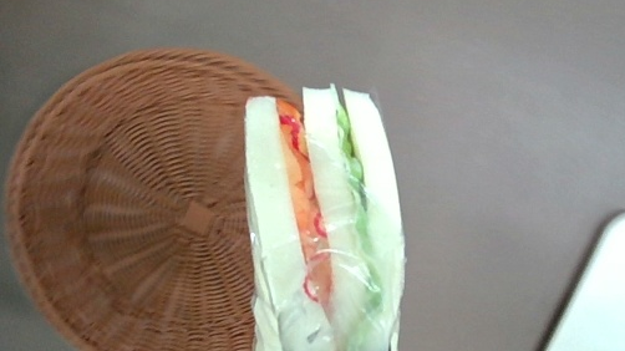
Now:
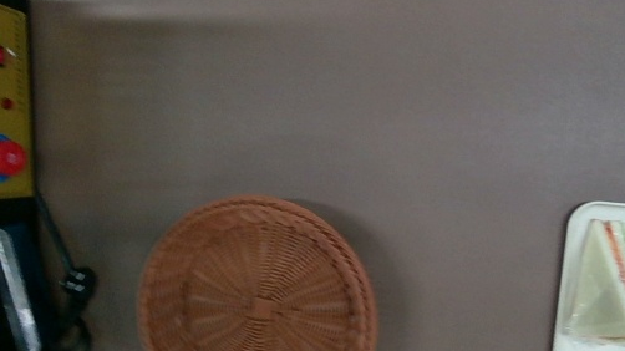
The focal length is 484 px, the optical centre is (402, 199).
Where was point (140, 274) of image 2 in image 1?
[28, 118]
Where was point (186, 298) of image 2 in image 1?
[91, 171]
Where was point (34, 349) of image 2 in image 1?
out of view
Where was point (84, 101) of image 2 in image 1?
out of view
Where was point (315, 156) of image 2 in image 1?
[332, 42]
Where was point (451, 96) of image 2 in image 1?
[528, 29]
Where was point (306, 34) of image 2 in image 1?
out of view
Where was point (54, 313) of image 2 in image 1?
out of view
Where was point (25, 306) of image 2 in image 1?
out of view
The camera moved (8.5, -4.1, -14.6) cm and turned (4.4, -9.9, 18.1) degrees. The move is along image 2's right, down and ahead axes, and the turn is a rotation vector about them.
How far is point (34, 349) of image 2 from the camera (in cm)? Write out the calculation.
In image 1: out of view, so can't triangulate
Depth by eye ≈ 56.5 cm
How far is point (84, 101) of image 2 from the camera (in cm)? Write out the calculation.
In image 1: out of view, so can't triangulate
Depth by eye ≈ 62.8 cm
